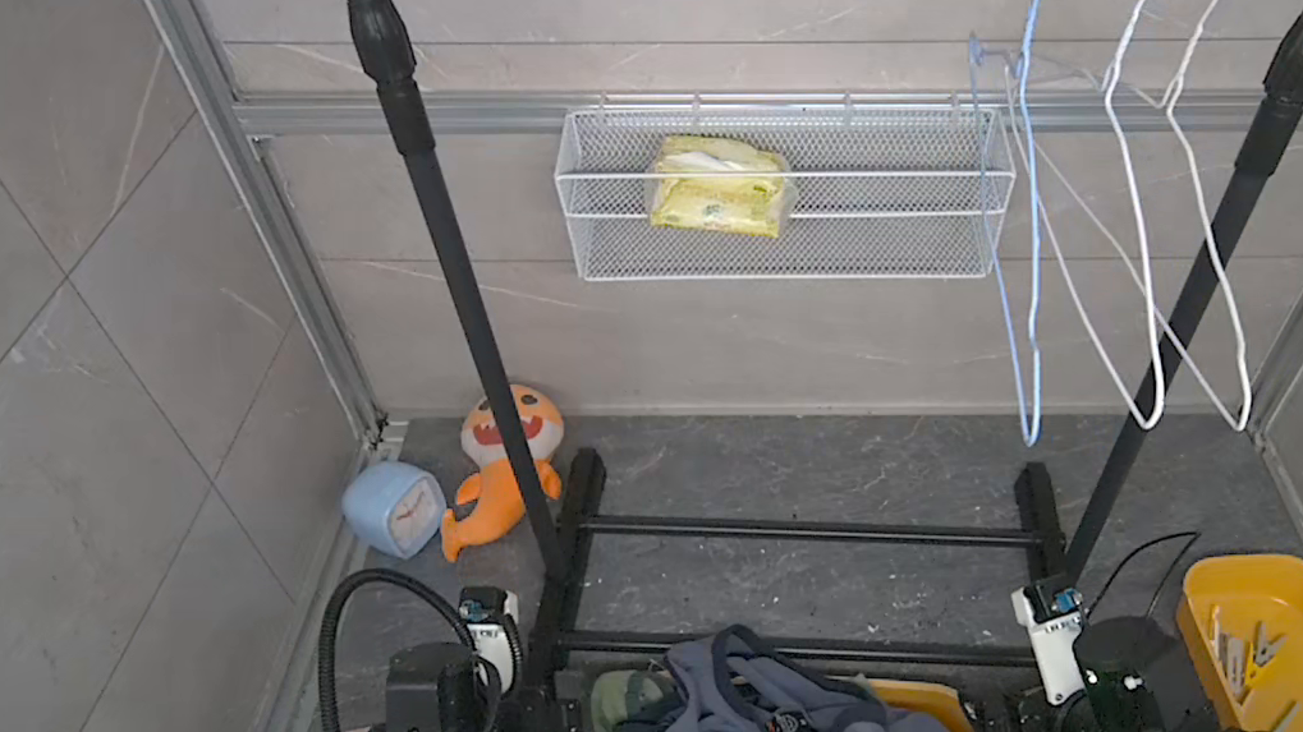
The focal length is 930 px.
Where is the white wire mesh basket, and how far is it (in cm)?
(675, 194), 88.2 cm
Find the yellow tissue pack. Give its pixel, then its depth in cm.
(702, 182), 87.9 cm
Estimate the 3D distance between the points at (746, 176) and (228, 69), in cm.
51.7
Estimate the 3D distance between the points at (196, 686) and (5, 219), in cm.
44.5
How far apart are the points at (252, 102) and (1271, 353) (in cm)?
120.6
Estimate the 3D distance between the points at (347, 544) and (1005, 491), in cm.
81.0
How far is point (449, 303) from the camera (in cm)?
73.6
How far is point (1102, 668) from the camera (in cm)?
60.3
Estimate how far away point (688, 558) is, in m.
1.093
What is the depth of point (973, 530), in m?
1.129
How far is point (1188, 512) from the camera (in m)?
1.133
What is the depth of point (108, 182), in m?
0.802
